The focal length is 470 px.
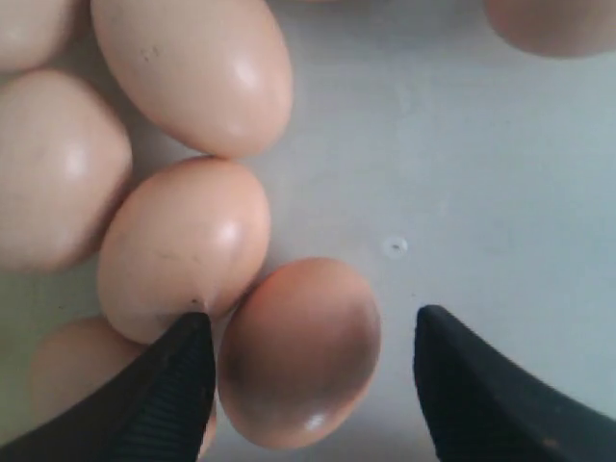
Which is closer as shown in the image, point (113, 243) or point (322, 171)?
point (113, 243)

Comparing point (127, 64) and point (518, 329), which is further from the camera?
point (518, 329)

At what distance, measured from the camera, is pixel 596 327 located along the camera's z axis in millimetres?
160

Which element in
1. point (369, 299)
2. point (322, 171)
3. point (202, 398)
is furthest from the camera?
point (322, 171)

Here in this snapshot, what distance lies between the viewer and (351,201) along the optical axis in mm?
158

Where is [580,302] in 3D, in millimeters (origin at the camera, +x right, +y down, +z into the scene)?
(91, 30, 159)

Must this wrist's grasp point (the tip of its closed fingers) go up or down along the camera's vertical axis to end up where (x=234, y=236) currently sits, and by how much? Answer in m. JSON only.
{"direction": "up", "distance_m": 0.028}

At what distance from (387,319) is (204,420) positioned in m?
0.077

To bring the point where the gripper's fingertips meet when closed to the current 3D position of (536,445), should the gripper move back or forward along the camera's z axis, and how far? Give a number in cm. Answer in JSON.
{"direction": "back", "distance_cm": 5.8}

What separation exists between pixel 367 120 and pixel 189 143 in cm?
6.1

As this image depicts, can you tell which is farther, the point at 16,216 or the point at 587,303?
the point at 587,303

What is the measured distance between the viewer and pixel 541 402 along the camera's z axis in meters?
0.074

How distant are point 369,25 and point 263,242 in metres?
0.075

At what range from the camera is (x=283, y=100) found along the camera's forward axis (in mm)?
116

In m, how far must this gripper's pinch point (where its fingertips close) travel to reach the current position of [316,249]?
0.047

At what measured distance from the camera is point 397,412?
17.2 centimetres

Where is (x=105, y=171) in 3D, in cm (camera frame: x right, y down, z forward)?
(-5.0, -1.0, 11.9)

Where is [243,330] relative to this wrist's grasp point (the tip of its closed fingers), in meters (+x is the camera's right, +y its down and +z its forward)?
(-0.017, -0.004, 0.000)

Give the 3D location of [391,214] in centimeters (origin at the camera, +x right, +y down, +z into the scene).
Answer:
(2.8, 0.1, 15.8)

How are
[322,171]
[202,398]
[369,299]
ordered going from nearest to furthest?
1. [202,398]
2. [369,299]
3. [322,171]

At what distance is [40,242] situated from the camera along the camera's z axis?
11.9 cm

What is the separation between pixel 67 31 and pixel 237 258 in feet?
0.227

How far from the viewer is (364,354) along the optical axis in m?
0.121

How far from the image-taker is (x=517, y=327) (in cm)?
16.2

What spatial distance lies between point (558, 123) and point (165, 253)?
0.123m

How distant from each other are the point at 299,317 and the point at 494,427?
53 millimetres

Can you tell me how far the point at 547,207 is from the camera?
6.07 inches
